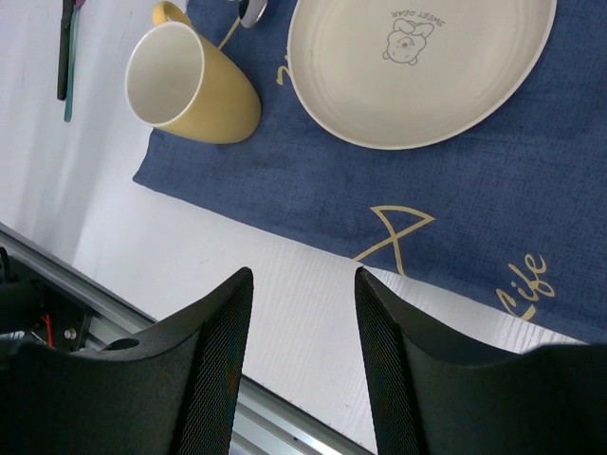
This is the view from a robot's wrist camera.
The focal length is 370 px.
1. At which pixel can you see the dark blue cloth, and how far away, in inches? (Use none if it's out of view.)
(474, 191), 10.8 in
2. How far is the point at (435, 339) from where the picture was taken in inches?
~3.1 in
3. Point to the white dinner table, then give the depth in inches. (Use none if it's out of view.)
(142, 227), 16.6 in
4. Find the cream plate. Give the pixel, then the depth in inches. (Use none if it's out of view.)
(417, 66), 11.7 in
